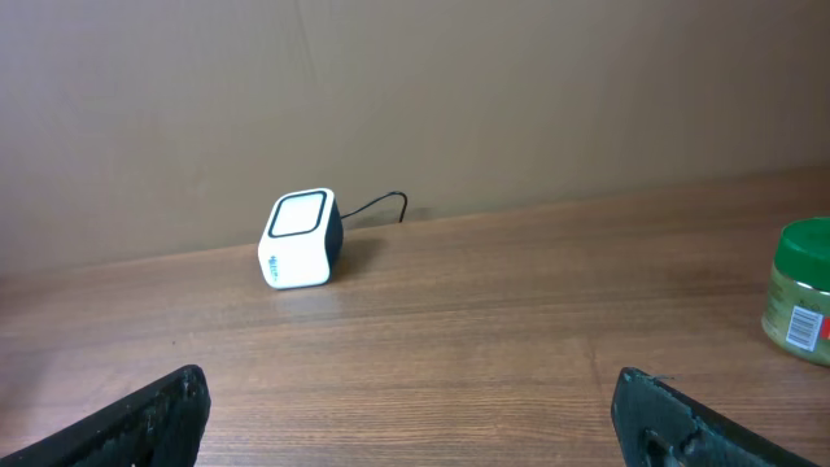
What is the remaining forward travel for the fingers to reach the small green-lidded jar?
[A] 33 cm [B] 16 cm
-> B
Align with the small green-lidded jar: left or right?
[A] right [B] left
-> A
